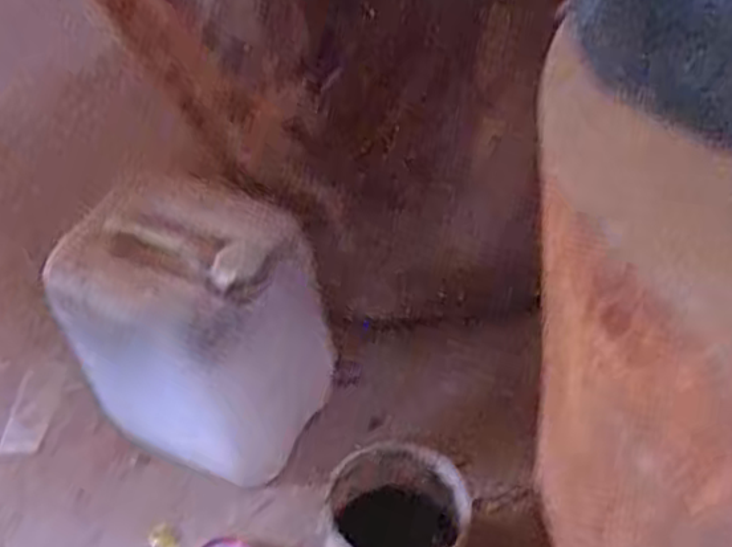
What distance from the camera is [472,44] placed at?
918mm

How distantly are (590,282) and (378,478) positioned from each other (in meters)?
0.608

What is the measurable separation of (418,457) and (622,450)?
1.368 feet

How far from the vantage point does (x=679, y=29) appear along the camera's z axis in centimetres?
65.1

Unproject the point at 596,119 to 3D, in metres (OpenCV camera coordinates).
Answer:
(0.226, -0.151, 0.901)

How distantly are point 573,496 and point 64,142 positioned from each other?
1.276 m

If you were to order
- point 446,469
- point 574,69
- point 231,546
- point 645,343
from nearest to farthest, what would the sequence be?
point 645,343, point 574,69, point 446,469, point 231,546

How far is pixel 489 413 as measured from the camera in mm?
1309

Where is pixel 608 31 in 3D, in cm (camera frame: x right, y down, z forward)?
(19.4, -19.4, 73.7)

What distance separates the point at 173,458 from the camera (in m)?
1.302

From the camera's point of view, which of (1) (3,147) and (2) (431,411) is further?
(1) (3,147)

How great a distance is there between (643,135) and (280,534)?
2.381ft

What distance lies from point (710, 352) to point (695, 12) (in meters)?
0.233

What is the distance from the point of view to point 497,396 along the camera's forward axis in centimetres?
129.4

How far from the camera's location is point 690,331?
56.8cm

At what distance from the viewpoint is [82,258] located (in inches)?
44.76

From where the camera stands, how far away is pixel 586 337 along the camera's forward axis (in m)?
0.733

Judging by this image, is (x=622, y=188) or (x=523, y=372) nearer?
(x=622, y=188)

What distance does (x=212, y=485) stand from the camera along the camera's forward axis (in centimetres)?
130.2

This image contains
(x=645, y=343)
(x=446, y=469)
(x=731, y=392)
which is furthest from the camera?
(x=446, y=469)

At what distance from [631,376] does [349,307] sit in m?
0.721

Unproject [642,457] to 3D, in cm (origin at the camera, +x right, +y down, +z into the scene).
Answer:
(22.1, 14.7, 71.9)
